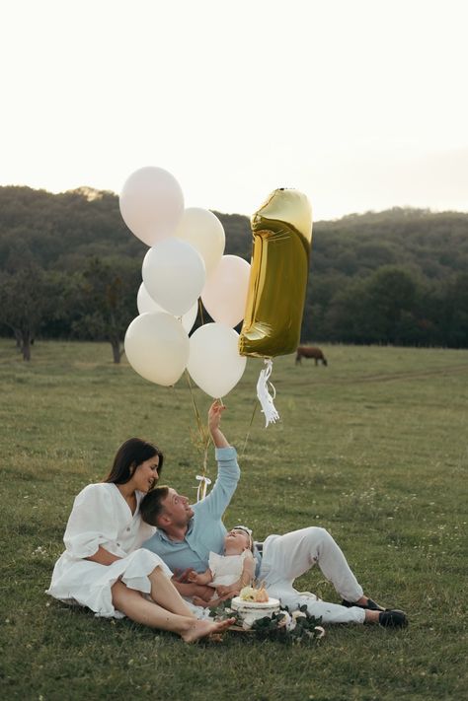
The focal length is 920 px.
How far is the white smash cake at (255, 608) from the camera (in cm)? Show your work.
Endpoints: (241, 625), (279, 600)
Real size ~ 28.4 cm
Size in the image = sqrt((279 - 241)**2 + (625 - 600)**2) = 45 px
Depth = focal length * real size / size in the image = 920 * 28.4 / 45 = 580.6 cm
